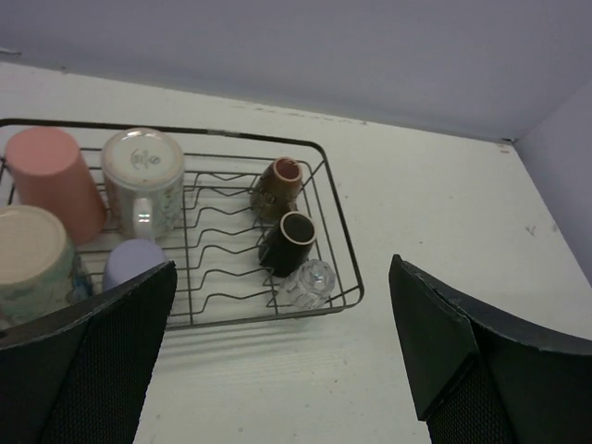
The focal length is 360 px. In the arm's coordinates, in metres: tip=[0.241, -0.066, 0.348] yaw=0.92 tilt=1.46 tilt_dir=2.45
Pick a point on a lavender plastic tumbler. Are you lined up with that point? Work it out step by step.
Lavender plastic tumbler: at (134, 256)
Where the gripper would land if lowered vertically: (200, 406)
Gap right in the picture ≈ -0.091 m
Gap up in the picture ≈ 0.108 m
Picture right, in the arm's axes = (cos(yaw), sin(yaw)) = (cos(0.92), sin(0.92)) = (0.606, 0.796)
Picture up, in the arm's axes = (-sin(yaw), cos(yaw)) = (-0.796, 0.606)
Move = gap right · picture right + gap up · picture up = -0.091 · (0.606, 0.796) + 0.108 · (-0.796, 0.606) = (-0.141, -0.007) m
New position = tip + move = (0.241, -0.066) + (-0.141, -0.007) = (0.100, -0.073) m
Distance to move = √((-0.141)² + (-0.007)²) = 0.141 m
Lined up (within 0.02 m)? 0.141 ≥ 0.02, so no
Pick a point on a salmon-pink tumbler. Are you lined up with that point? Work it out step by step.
Salmon-pink tumbler: at (50, 173)
Where the gripper would land if lowered vertically: (200, 406)
Gap right in the picture ≈ -0.180 m
Gap up in the picture ≈ 0.169 m
Picture right, in the arm's axes = (cos(yaw), sin(yaw)) = (cos(0.92), sin(0.92)) = (0.606, 0.796)
Picture up, in the arm's axes = (-sin(yaw), cos(yaw)) = (-0.796, 0.606)
Move = gap right · picture right + gap up · picture up = -0.180 · (0.606, 0.796) + 0.169 · (-0.796, 0.606) = (-0.244, -0.041) m
New position = tip + move = (0.241, -0.066) + (-0.244, -0.041) = (-0.003, -0.107) m
Distance to move = √((-0.244)² + (-0.041)²) = 0.247 m
Lined up (within 0.02 m)? 0.247 ≥ 0.02, so no
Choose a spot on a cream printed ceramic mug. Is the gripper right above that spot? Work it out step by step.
Cream printed ceramic mug: at (142, 166)
Where the gripper would land if lowered vertically: (200, 406)
Gap right in the picture ≈ -0.106 m
Gap up in the picture ≈ 0.205 m
Picture right, in the arm's axes = (cos(yaw), sin(yaw)) = (cos(0.92), sin(0.92)) = (0.606, 0.796)
Picture up, in the arm's axes = (-sin(yaw), cos(yaw)) = (-0.796, 0.606)
Move = gap right · picture right + gap up · picture up = -0.106 · (0.606, 0.796) + 0.205 · (-0.796, 0.606) = (-0.227, 0.040) m
New position = tip + move = (0.241, -0.066) + (-0.227, 0.040) = (0.014, -0.026) m
Distance to move = √((-0.227)² + 0.040²) = 0.230 m
Lined up (within 0.02 m)? 0.230 ≥ 0.02, so no
